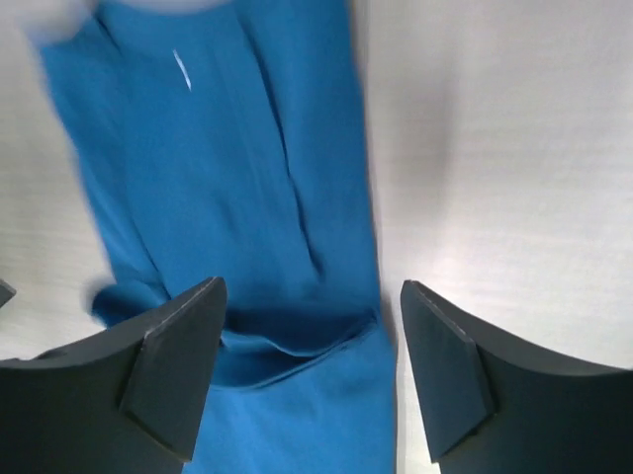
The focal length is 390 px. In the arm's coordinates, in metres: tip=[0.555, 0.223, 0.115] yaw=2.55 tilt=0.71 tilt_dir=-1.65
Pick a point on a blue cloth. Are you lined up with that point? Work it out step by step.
Blue cloth: pixel (214, 123)
Going straight down, the gripper lands at: (371, 231)
Gap right in the picture ~ -0.103 m
Gap up in the picture ~ 0.061 m
Picture right, in the arm's axes = (cos(yaw), sin(yaw)) = (cos(2.55), sin(2.55)) = (-0.830, 0.558)
Picture up, in the arm's axes = (-sin(yaw), cos(yaw)) = (-0.558, -0.830)
Move = gap right * picture right + gap up * picture up = -0.103 * (-0.830, 0.558) + 0.061 * (-0.558, -0.830) = (0.051, -0.108) m
New position = tip + move = (0.555, 0.223) + (0.051, -0.108) = (0.606, 0.115) m
Length of the move = sqrt(0.051**2 + (-0.108)**2) = 0.119 m
Lined up (within 0.02 m)? 0.119 >= 0.02, so no
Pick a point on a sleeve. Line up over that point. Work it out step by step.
Sleeve: pixel (82, 66)
Going straight down, the gripper lands at: (371, 231)
Gap right in the picture ~ -0.211 m
Gap up in the picture ~ 0.100 m
Picture right, in the arm's axes = (cos(yaw), sin(yaw)) = (cos(2.55), sin(2.55)) = (-0.830, 0.558)
Picture up, in the arm's axes = (-sin(yaw), cos(yaw)) = (-0.558, -0.830)
Move = gap right * picture right + gap up * picture up = -0.211 * (-0.830, 0.558) + 0.100 * (-0.558, -0.830) = (0.119, -0.201) m
New position = tip + move = (0.555, 0.223) + (0.119, -0.201) = (0.674, 0.022) m
Length of the move = sqrt(0.119**2 + (-0.201)**2) = 0.234 m
Lined up before the move (within 0.02 m)? 0.234 >= 0.02, so no
